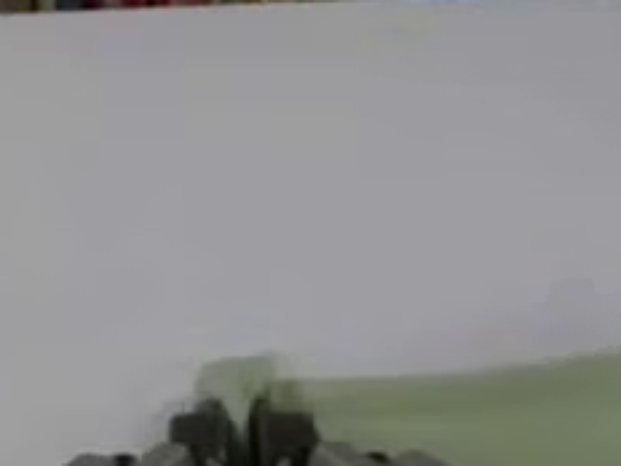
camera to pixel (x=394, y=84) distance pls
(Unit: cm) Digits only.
39.0
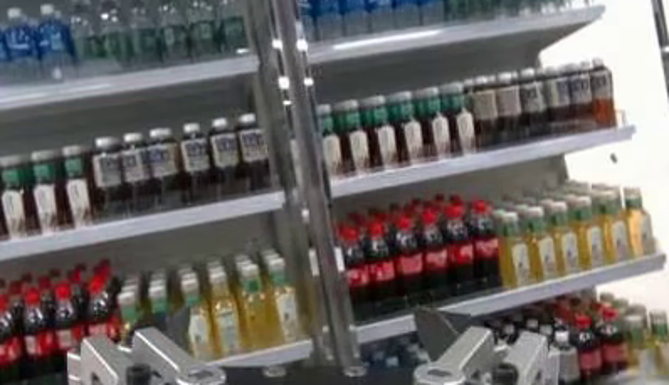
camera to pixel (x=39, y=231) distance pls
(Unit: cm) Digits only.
120.1
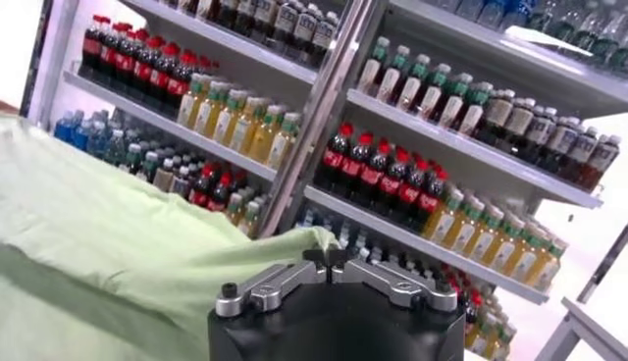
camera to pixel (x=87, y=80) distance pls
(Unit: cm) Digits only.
116.0
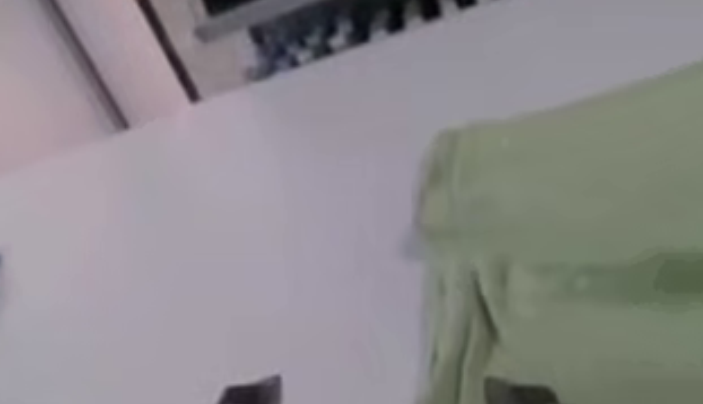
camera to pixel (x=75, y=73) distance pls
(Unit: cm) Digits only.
220.9
